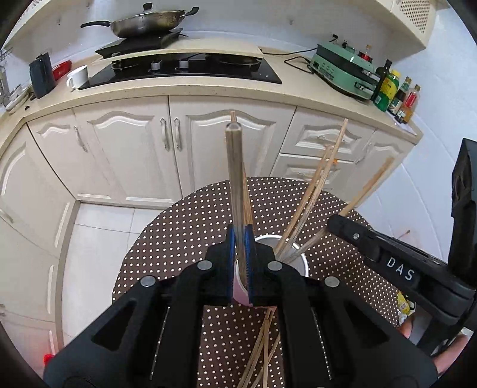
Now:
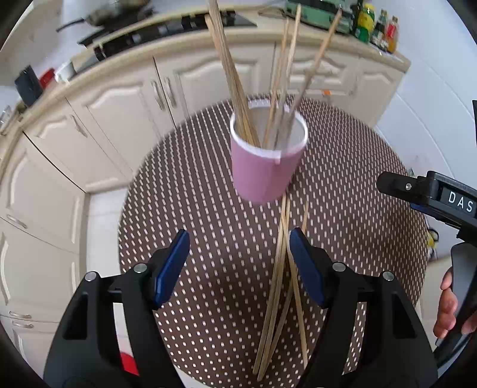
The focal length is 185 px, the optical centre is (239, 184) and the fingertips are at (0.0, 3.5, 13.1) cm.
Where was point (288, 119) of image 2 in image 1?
[293, 257]
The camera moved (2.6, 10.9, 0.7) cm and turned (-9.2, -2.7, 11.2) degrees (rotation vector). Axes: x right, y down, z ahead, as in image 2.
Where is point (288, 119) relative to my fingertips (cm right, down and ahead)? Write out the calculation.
Match in image 1: (293, 257)
Lens distortion: too large to triangulate
Depth by eye ~ 19.2 cm
Right of the camera ~ 5.5 cm
Down from the camera ~ -7.3 cm
From the fingertips = (right, down, depth) - fingertips = (5.5, -7.3, 19.2) - (0.0, 3.5, 13.1) = (5.5, -10.8, 6.1) cm
Between the fingers? no
